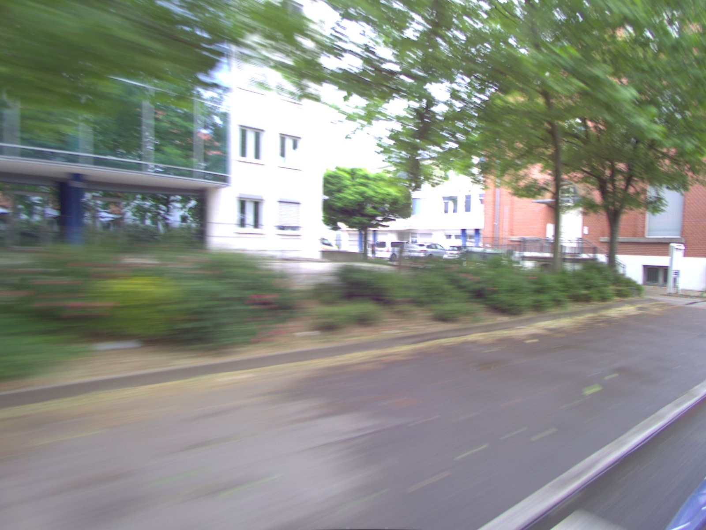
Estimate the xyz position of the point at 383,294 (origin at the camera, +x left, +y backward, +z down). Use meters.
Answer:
(-0.56, -7.80, 0.51)

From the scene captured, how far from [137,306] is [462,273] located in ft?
20.1

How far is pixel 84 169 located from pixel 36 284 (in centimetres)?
1343

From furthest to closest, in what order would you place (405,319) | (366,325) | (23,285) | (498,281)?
1. (498,281)
2. (405,319)
3. (366,325)
4. (23,285)

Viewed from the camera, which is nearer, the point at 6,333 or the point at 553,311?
the point at 6,333

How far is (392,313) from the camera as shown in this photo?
761cm

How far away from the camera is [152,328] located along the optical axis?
16.2ft

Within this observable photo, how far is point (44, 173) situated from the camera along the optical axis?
1736 cm

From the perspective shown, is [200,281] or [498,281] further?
[498,281]

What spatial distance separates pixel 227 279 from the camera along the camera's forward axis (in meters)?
5.94

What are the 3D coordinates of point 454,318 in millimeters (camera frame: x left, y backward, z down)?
(-1840, -7853, 926)

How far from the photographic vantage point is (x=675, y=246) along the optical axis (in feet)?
54.3

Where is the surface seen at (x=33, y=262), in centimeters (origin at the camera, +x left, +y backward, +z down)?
(360, -508, -3)

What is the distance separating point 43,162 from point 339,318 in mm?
13460

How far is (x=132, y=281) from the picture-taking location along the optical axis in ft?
16.4

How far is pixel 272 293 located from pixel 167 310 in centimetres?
151

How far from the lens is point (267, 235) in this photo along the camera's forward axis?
856 inches

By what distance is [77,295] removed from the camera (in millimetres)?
4725

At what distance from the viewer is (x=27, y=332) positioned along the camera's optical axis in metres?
4.79

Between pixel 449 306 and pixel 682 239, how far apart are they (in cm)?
1644

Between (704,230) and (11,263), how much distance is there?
22513 mm

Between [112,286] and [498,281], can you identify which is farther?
[498,281]

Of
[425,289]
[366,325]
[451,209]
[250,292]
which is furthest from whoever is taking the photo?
[451,209]
